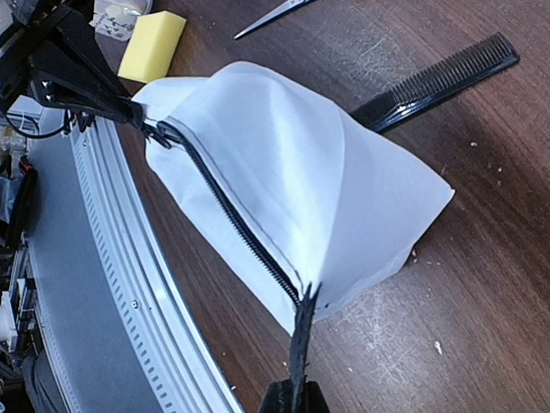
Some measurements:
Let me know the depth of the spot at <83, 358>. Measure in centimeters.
That's 47.3 cm.
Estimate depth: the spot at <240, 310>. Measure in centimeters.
The camera is 27.2 cm from the spot at <240, 310>.
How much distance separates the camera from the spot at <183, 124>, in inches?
It's roughly 5.4 in from the lens.
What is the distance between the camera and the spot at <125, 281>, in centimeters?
The spot at <125, 281> sits about 37.9 cm away.
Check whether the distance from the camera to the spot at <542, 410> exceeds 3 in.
yes
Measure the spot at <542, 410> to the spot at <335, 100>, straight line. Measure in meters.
Around 0.250 m, point to point.
